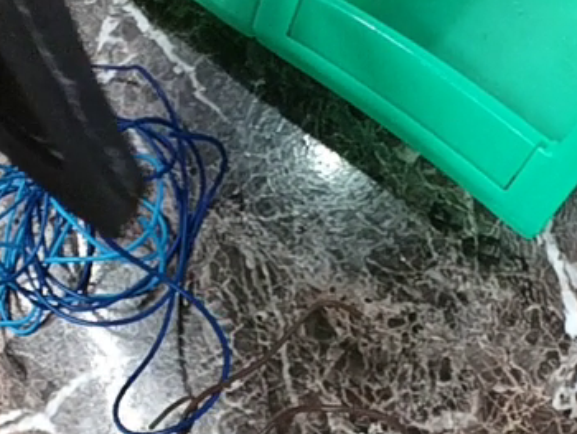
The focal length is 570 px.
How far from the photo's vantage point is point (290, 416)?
177 millimetres

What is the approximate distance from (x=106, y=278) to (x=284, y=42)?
0.353 feet

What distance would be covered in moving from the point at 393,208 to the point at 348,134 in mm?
34

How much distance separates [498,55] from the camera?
0.676 ft

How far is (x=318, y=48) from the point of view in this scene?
0.591ft

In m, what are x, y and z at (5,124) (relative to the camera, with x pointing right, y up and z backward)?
(-0.049, 0.016, -0.089)

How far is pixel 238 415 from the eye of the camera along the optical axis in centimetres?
18.1

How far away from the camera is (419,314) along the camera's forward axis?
0.18 m

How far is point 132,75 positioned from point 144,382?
13.0 cm

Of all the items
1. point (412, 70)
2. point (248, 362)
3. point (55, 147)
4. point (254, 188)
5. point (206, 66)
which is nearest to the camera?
point (55, 147)

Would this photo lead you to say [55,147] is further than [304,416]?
No

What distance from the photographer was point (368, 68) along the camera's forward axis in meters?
0.17

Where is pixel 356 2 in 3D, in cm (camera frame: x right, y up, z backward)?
(2.6, 8.6, -21.4)

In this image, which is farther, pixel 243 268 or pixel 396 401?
pixel 243 268

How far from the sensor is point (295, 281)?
19.3 centimetres

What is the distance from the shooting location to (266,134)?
21.5cm

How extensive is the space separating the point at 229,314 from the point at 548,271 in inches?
4.36

